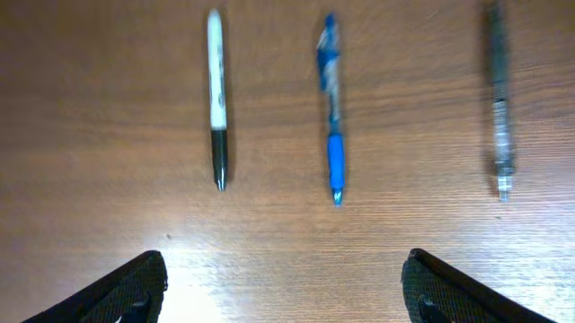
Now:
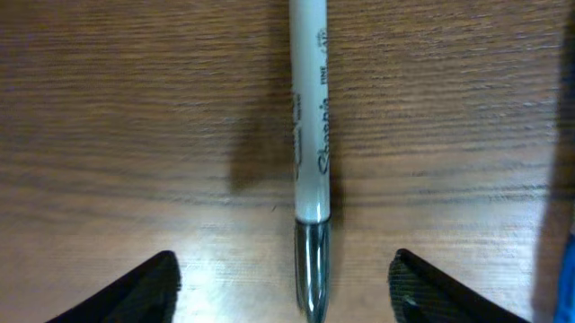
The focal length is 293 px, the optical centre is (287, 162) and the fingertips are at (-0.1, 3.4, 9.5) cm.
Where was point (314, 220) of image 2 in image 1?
[219, 127]
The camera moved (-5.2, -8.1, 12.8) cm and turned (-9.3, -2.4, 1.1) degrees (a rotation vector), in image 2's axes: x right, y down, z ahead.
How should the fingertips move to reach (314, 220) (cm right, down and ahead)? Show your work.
Same point in image 1: (219, 127)
Lens distortion: small
Corrected for the turn = (219, 127) rotated by (9.3, 2.4, -1.1) degrees = (229, 79)
Parallax in y = 79 - 220 = -141 px
Pixels from centre = 79 - 162 = -83 px
Depth = (focal length × move down - pixels from centre × move ahead) / parallax = (293 × (-8.1) - (-83) × 12.8) / (-141) = (-2373.3 - (-1062.4)) / (-141) = -1310.9 / (-141) = 9.3 cm
Right of the camera = (x - centre x) × depth / focal length = (314 - 287) × 9.3 / 293 = 0.9 cm
Down from the camera = (y - centre y) × depth / focal length = (220 - 162) × 9.3 / 293 = 1.8 cm
From the fingertips = (right, down, depth) - fingertips = (0.9, 1.8, 9.3) - (-0.1, 3.4, 9.5) = (1.0, -1.6, -0.2) cm
Between the fingers? maybe
